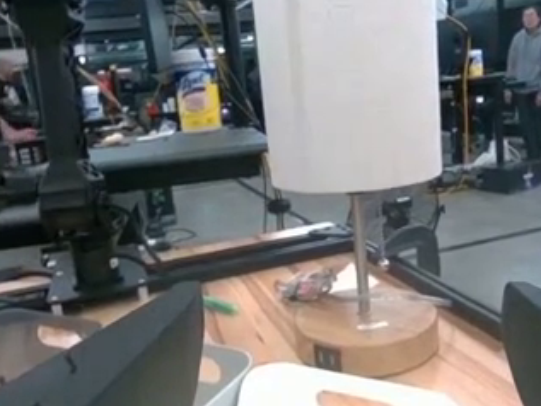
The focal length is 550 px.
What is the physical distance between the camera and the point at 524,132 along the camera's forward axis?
15.625ft

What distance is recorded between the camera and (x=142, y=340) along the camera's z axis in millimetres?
78

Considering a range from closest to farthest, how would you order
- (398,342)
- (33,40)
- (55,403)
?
(55,403) < (398,342) < (33,40)

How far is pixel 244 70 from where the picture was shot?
60.68 inches

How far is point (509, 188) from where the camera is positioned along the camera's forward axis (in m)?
4.749

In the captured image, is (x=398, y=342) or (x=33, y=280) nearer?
(x=398, y=342)

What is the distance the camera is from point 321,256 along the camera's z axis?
2.735ft

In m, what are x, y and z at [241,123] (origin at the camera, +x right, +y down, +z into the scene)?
(-0.078, -0.221, 1.558)

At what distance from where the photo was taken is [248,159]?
108.2 cm

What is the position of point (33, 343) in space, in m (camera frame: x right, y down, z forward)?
(-0.217, 0.130, 0.517)

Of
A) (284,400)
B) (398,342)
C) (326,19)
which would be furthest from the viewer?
(398,342)

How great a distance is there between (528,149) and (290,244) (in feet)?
14.912

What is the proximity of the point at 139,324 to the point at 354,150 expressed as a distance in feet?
1.152

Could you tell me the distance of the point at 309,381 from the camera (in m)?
0.356

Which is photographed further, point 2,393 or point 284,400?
point 284,400

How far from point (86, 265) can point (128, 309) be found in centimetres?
9.5

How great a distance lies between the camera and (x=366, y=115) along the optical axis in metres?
0.413

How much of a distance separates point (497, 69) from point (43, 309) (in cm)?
507.2

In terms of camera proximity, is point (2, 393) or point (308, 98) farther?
point (308, 98)

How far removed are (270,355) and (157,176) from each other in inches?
23.16

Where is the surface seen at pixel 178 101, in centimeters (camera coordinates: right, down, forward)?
(-24.0, -26.6, 147.5)

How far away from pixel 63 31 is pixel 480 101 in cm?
492.4

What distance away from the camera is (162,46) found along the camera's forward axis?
111.2 cm
